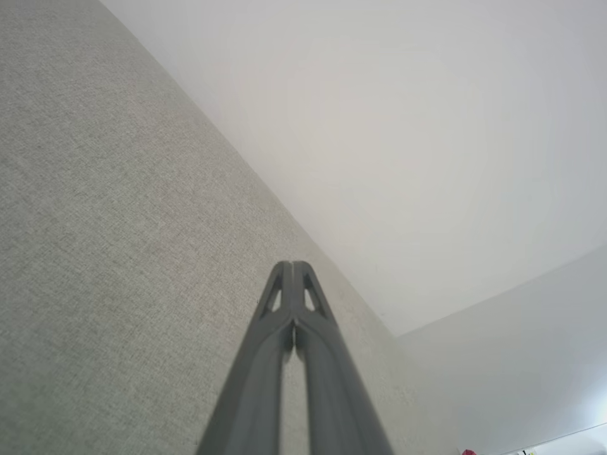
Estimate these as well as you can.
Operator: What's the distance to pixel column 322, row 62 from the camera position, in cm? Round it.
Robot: 52cm
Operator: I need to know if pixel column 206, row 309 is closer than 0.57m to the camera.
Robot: yep
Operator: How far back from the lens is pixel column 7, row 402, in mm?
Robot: 126mm
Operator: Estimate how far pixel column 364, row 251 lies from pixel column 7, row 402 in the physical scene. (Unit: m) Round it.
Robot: 0.66m
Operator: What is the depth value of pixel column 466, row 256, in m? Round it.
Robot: 0.71m
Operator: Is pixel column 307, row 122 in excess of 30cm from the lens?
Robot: yep
